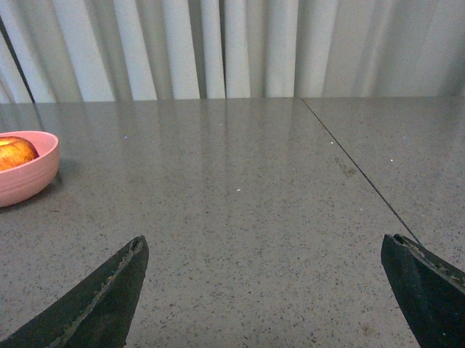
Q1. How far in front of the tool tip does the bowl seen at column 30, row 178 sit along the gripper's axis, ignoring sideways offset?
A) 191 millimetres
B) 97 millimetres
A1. A)

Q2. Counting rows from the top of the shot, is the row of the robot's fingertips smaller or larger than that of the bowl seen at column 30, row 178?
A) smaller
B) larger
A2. B)

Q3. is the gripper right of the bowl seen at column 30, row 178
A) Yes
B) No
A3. A)

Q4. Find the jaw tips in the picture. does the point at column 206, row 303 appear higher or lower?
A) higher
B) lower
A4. B)

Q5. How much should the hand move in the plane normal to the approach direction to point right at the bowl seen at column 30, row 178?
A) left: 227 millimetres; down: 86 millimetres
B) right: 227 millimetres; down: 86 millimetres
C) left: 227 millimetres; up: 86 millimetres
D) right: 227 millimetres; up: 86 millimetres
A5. A)

